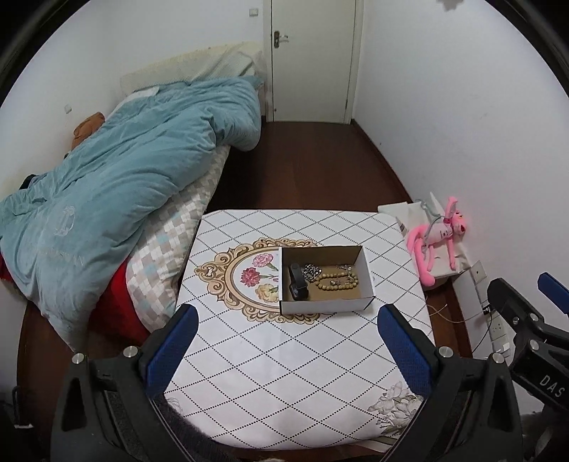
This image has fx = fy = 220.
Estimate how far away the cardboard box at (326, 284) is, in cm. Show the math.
Physical size ≈ 13.9 cm
Edges: (325, 246), (327, 313)
Size in the image = sqrt((327 - 325)^2 + (313 - 246)^2) = 67 px
Depth = focal length * physical size / size in the image = 220 * 13.9 / 67 = 45.6 cm
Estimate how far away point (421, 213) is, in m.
0.948
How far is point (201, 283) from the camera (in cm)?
46.6
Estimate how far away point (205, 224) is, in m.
0.580
